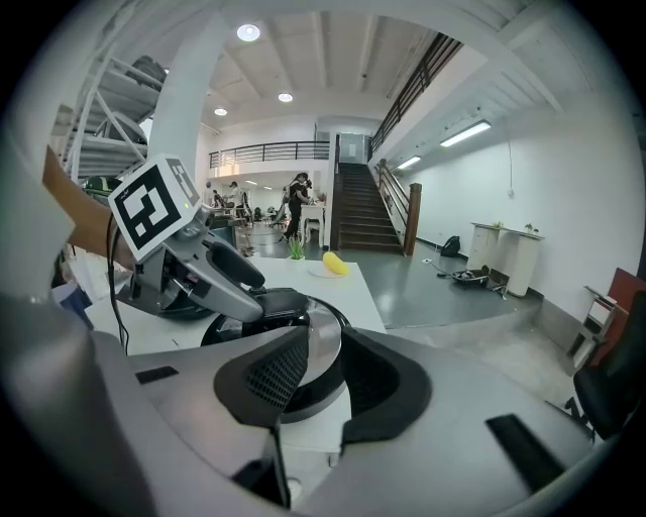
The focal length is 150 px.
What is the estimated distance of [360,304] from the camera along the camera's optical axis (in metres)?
0.35

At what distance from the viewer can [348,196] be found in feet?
12.90

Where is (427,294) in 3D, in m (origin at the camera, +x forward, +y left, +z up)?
(1.317, -1.016, -0.407)

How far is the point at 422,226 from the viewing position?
3.98 meters

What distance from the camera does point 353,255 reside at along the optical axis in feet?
7.95

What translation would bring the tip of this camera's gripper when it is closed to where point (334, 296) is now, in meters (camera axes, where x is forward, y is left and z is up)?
(0.275, -0.032, -0.057)

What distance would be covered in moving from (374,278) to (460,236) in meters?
2.42

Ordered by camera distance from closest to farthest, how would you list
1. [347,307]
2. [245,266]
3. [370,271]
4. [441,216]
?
[245,266] → [347,307] → [370,271] → [441,216]

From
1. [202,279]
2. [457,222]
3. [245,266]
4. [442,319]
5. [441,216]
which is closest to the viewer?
[202,279]

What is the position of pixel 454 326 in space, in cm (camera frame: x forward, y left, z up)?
(87.2, -97.3, -55.0)

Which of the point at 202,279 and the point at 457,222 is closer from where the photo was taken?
the point at 202,279

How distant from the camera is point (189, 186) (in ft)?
0.38

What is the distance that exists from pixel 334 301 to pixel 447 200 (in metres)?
3.99

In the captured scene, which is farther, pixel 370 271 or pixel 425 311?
pixel 370 271

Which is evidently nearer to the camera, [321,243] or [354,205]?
[321,243]

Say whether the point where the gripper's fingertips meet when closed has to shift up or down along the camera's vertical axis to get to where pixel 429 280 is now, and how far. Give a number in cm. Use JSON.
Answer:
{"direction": "down", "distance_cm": 27.1}

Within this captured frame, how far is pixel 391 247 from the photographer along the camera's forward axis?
2709 mm

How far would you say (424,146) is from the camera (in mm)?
2991

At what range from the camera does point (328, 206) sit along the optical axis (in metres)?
2.51

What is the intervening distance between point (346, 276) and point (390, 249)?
249.6 centimetres

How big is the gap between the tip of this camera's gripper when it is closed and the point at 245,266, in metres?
0.14

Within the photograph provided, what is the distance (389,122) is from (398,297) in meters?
4.81

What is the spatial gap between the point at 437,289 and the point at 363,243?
1.56 metres

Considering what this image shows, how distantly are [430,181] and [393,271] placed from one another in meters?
3.36

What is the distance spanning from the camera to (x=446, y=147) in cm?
260.1

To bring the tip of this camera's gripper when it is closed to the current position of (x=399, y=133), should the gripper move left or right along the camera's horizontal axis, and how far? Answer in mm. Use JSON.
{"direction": "right", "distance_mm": 1636}

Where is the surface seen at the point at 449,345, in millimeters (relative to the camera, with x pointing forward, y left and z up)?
(775, -856, -635)
